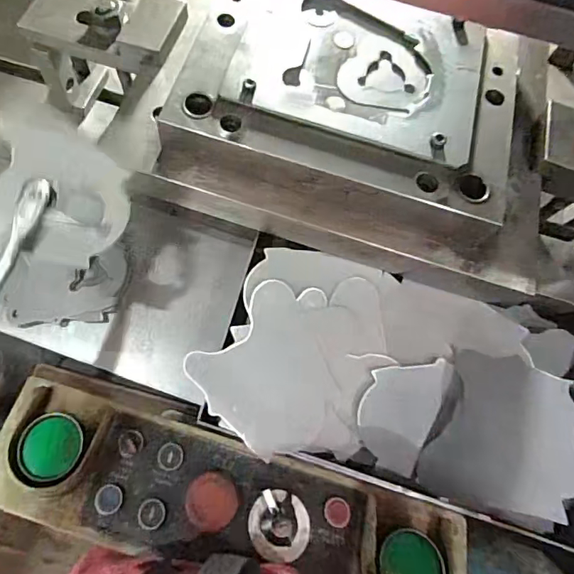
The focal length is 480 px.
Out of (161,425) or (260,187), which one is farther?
(161,425)

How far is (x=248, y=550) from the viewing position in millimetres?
572

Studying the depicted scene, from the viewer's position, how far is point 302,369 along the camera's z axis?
0.495 meters

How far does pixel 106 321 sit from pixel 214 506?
233 millimetres

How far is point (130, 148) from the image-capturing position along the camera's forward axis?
0.457m

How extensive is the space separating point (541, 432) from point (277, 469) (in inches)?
11.91

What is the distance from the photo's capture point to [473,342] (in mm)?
524

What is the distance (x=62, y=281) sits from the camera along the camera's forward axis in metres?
0.543

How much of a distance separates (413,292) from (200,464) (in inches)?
12.84

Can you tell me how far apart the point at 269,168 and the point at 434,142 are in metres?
0.152

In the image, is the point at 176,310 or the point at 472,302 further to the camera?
the point at 176,310

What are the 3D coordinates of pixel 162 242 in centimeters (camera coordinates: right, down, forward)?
(-15.3, -5.6, 57.7)

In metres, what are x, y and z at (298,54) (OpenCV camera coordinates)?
(0.012, -0.232, 0.457)

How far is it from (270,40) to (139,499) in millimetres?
523

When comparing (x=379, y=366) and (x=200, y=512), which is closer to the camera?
(x=379, y=366)

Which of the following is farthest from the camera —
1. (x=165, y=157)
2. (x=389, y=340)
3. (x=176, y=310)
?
(x=176, y=310)

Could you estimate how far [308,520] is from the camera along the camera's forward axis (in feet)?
1.959

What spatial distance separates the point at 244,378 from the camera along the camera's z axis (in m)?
0.490

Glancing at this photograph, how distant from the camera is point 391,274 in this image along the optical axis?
51.8cm

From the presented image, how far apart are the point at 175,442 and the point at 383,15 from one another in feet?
1.778

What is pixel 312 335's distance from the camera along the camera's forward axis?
49.8 centimetres

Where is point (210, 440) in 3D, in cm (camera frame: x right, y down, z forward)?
(-9.6, 18.4, 62.0)

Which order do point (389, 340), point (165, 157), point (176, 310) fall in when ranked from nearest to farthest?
point (165, 157) → point (389, 340) → point (176, 310)
